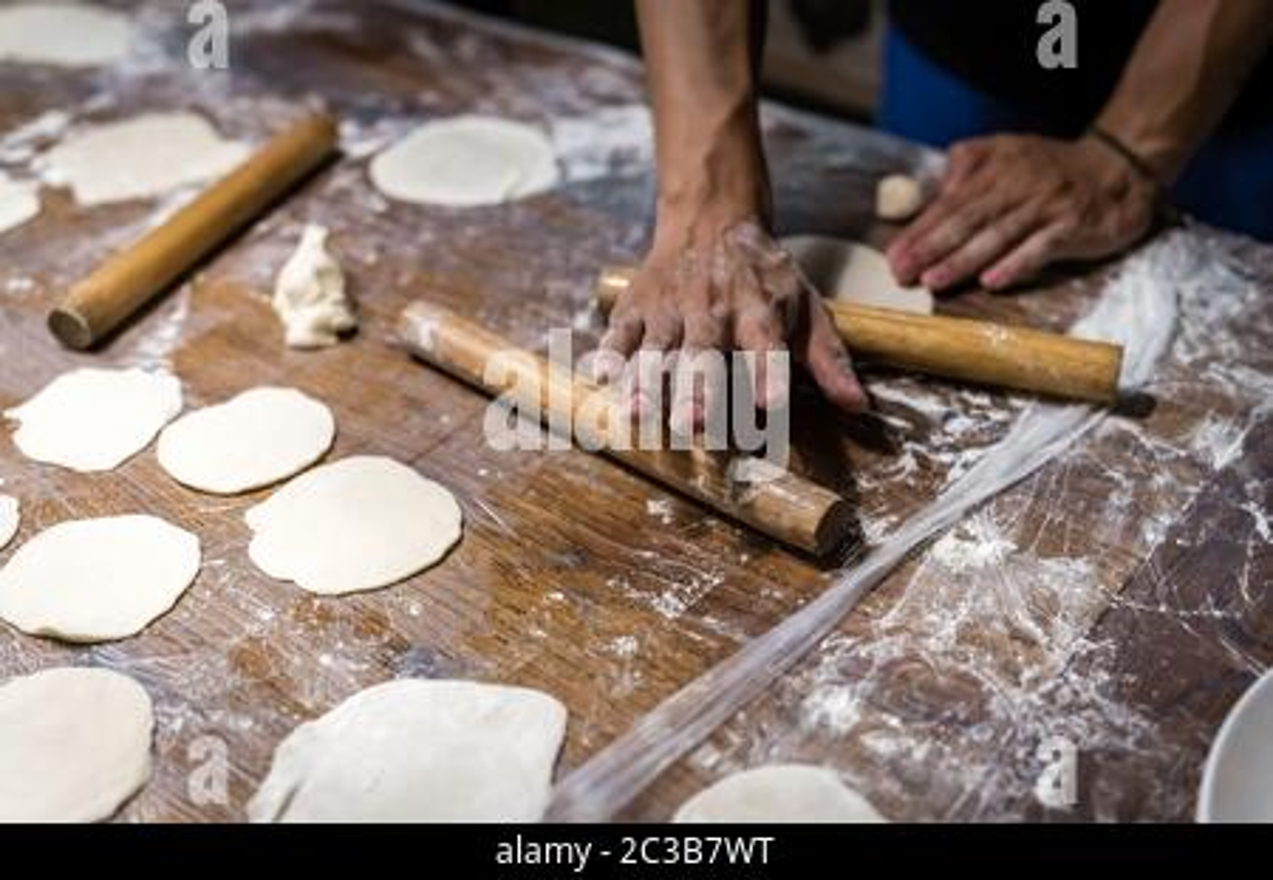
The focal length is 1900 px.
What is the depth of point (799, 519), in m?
0.872
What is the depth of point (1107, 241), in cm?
106.1
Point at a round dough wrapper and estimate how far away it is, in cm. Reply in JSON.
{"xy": [420, 759], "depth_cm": 81.6}
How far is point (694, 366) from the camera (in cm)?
89.0
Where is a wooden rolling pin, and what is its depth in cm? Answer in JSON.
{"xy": [960, 349], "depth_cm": 95.9}
